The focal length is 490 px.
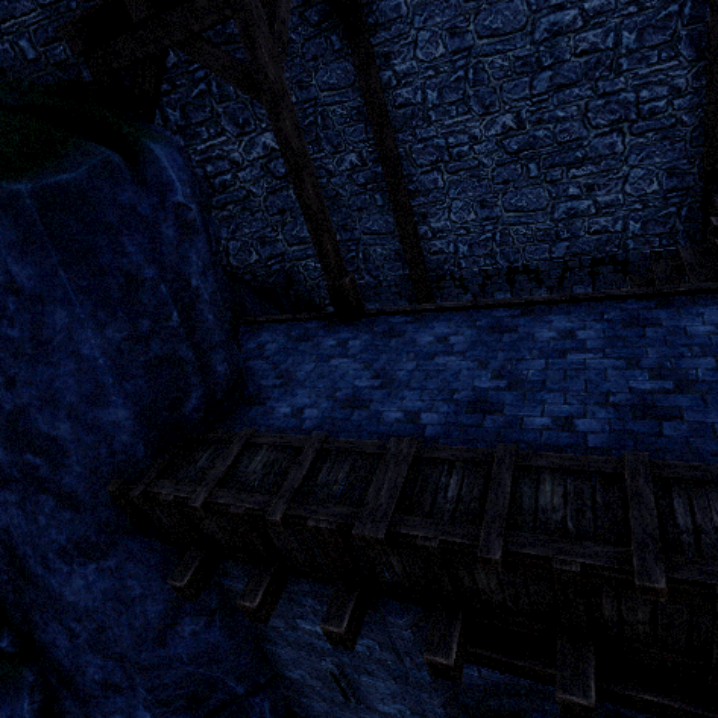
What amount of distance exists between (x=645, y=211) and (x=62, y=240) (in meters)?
9.02

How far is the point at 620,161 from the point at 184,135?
751 centimetres

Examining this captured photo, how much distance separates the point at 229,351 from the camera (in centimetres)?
664

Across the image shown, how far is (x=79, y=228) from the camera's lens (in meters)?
5.57

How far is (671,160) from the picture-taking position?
7866mm

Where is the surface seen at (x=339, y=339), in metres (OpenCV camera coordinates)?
(-0.31, -0.32, 7.30)

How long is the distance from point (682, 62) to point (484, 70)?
2.80 m

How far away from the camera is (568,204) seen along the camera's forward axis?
879cm

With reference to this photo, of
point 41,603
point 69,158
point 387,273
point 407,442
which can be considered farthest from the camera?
point 387,273

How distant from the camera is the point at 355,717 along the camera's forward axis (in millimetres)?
7468

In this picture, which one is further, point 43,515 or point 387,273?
point 387,273

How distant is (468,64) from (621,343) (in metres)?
5.49

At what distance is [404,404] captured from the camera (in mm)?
5630

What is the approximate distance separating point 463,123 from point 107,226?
248 inches

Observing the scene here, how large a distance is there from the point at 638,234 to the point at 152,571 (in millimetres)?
9367

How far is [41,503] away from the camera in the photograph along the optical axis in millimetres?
6235

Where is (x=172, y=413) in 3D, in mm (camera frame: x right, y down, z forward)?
(-2379, 672, 6104)

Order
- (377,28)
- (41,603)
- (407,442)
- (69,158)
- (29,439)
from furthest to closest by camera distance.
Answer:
(377,28) > (41,603) > (29,439) > (69,158) > (407,442)

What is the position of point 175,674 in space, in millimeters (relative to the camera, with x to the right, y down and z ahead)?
(-2505, 4231, 6806)

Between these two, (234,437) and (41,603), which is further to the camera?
(41,603)

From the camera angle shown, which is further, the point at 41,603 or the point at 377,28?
the point at 377,28

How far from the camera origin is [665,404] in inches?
182

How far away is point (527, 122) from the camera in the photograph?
8.18 m
